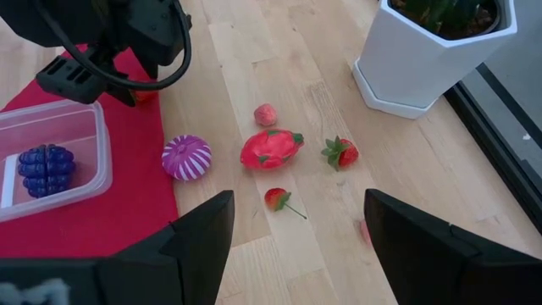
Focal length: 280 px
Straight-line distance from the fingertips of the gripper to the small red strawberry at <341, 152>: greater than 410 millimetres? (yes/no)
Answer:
No.
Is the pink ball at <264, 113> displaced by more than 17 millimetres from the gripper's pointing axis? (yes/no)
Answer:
Yes.
